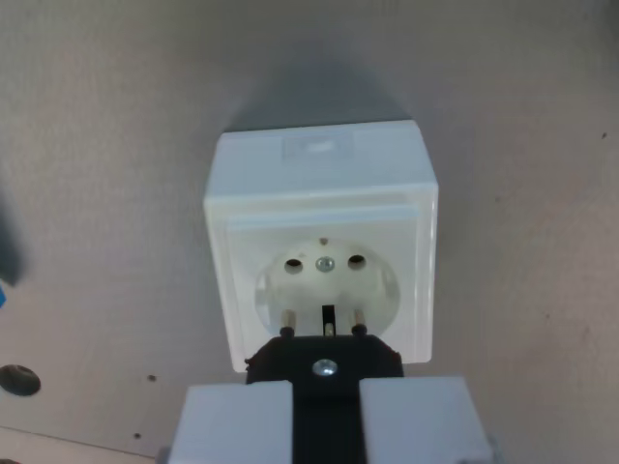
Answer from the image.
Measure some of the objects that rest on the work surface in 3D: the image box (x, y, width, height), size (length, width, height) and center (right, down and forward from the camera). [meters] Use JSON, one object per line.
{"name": "white power socket", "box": [204, 121, 234, 251], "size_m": [0.059, 0.057, 0.051], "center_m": [0.004, 0.002, 0.180]}

